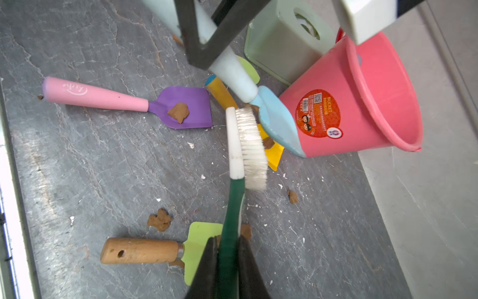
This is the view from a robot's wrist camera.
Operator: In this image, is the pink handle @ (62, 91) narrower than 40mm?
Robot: Yes.
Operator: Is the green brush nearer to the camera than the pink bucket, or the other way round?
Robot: Should be the green brush.
